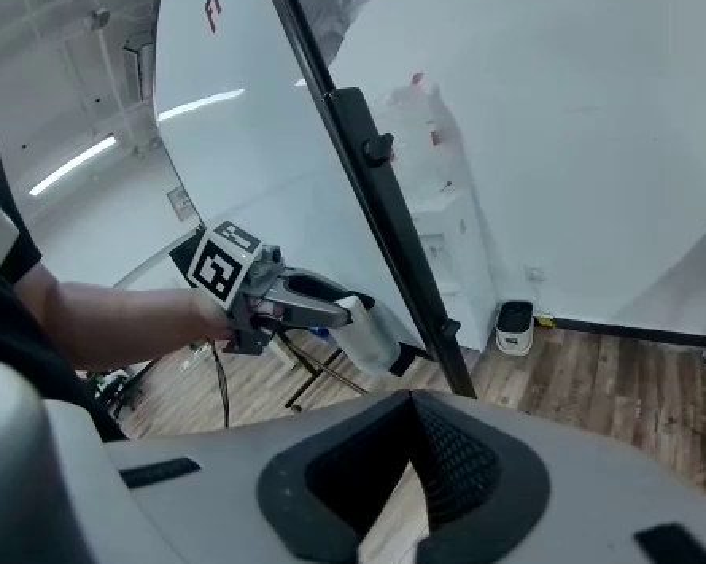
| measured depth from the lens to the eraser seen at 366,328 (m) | 0.313 |
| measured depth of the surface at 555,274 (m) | 0.872 |
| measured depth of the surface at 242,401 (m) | 1.906 |
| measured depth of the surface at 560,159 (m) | 0.623 |
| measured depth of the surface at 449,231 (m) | 0.933 |
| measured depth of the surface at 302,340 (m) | 2.188 |
